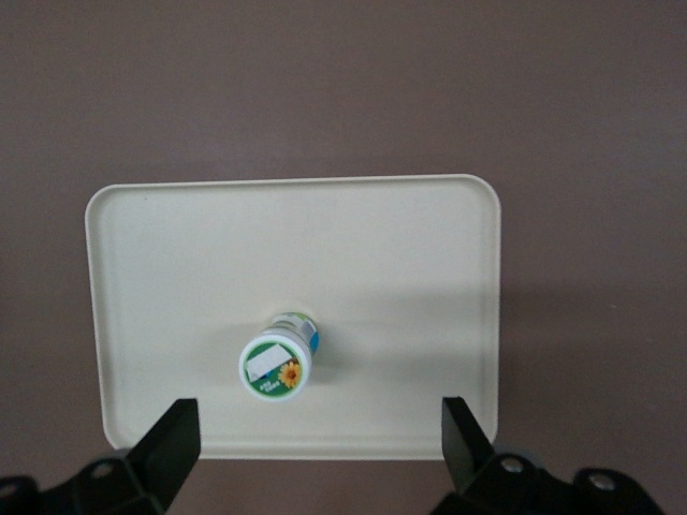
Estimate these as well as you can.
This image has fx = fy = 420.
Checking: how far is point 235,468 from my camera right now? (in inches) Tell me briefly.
The range from the camera to point 235,468 is 16.0 inches.

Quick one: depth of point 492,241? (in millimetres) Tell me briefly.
The distance between the lens and point 492,241 is 372 millimetres.

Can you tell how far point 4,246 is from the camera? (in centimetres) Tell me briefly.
The estimated depth of point 4,246 from the camera is 39.1 centimetres.

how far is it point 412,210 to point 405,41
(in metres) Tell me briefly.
Point 405,41 lies at a distance from point 412,210 of about 0.148 metres.

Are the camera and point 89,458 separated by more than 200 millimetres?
yep

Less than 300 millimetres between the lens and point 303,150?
nope

